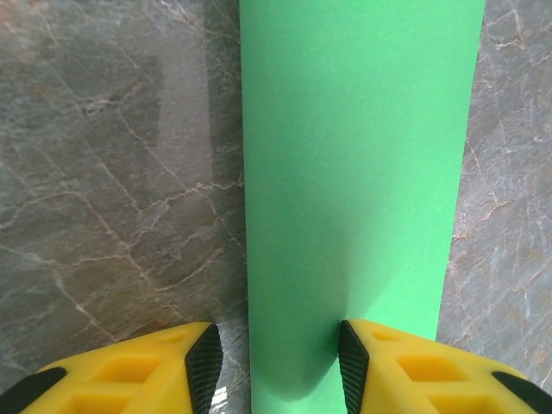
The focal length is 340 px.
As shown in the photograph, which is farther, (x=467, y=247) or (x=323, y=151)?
(x=467, y=247)

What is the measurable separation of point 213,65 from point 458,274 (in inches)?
4.97

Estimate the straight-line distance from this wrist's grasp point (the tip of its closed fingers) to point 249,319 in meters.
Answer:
0.008

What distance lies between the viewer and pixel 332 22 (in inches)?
3.03

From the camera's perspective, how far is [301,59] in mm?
75

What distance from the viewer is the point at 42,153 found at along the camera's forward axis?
64 millimetres

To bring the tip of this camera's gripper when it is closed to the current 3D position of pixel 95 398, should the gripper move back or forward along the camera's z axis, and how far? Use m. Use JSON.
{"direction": "back", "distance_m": 0.036}

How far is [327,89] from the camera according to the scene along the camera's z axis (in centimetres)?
8.0

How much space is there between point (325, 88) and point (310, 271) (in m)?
0.046

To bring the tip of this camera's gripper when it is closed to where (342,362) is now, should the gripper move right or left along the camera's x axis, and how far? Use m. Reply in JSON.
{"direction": "right", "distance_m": 0.018}

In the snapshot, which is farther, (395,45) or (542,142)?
(542,142)

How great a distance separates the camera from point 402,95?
0.094m

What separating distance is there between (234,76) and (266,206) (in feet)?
0.102

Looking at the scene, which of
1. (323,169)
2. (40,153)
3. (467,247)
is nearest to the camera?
(40,153)

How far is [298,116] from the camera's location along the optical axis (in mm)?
78

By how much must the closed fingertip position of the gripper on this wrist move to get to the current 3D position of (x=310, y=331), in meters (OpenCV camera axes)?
(0.010, 0.000, 0.001)

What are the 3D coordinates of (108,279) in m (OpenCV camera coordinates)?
(-0.037, 0.016, 0.075)

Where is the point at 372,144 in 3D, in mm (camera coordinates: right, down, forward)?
(27, -17, 91)

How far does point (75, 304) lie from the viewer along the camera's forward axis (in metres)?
0.073

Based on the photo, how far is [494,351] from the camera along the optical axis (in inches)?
6.85

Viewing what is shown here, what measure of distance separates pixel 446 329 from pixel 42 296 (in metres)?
0.150

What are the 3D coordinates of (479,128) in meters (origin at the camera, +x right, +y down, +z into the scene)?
(0.075, -0.029, 0.121)

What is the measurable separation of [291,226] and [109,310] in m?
0.047

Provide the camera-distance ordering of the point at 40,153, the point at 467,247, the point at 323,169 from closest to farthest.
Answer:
the point at 40,153 → the point at 323,169 → the point at 467,247

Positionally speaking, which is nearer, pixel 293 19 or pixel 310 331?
pixel 293 19

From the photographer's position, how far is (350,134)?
87 millimetres
